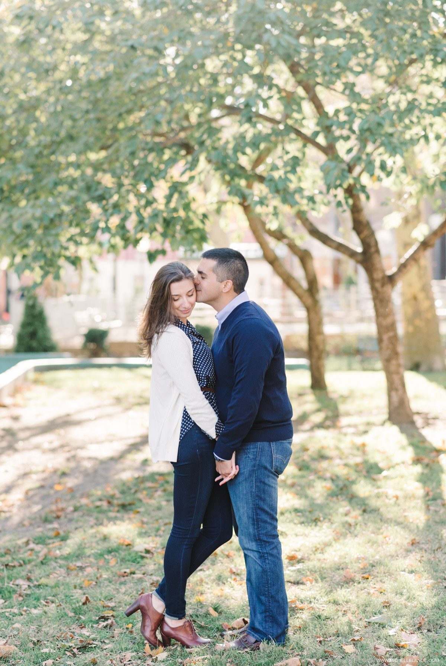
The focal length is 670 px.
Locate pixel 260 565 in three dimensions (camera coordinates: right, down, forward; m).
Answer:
(0.19, 1.16, 3.35)

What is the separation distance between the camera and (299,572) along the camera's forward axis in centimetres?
455

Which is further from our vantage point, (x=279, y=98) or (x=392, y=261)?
(x=392, y=261)

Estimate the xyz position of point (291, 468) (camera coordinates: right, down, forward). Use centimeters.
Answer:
(75, 150, 740)

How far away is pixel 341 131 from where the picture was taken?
279 inches

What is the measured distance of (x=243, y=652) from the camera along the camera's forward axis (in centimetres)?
338

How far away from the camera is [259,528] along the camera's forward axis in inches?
131

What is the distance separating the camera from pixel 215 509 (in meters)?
3.56

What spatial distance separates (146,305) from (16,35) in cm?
726

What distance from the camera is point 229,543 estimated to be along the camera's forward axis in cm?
528

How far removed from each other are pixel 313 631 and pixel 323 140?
8015 mm

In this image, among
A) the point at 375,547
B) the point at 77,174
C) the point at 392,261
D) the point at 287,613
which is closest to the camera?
the point at 287,613

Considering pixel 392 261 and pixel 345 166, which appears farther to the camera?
pixel 392 261

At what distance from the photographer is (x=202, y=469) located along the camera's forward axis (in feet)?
11.0

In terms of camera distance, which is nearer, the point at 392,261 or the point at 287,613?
the point at 287,613

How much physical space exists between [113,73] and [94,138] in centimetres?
81

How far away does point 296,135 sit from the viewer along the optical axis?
27.4 feet

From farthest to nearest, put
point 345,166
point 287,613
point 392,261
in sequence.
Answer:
1. point 392,261
2. point 345,166
3. point 287,613

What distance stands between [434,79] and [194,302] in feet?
17.5

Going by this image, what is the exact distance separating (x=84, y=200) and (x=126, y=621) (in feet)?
15.7

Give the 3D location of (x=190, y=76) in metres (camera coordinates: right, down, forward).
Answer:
(-0.37, -2.92, 7.60)

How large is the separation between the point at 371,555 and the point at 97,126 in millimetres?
5909

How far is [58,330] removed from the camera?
67.3 ft
